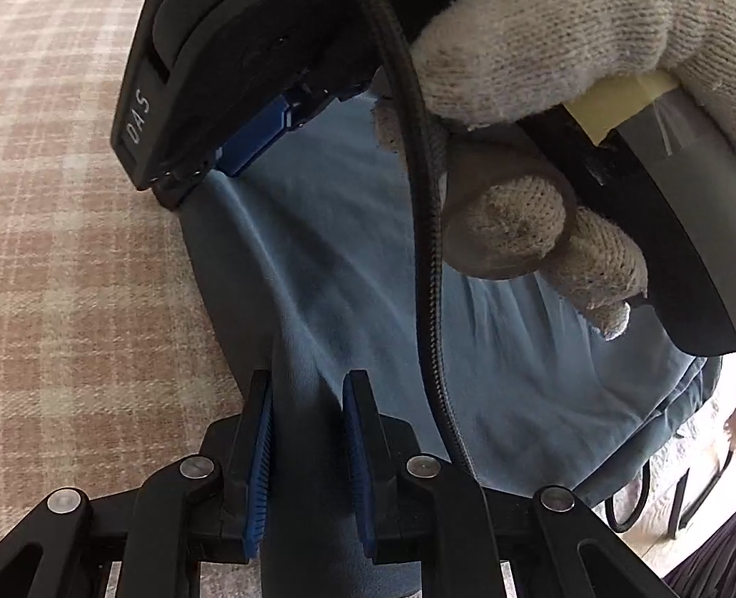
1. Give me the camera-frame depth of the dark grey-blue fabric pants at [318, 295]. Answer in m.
0.147 m
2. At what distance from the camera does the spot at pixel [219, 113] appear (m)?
0.089 m
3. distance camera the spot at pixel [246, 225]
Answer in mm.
147 mm
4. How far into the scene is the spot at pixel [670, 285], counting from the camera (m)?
0.082 m
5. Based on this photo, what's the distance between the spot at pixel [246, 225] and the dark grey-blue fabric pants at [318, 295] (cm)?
3.5 cm
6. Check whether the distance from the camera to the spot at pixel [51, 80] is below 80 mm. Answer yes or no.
No
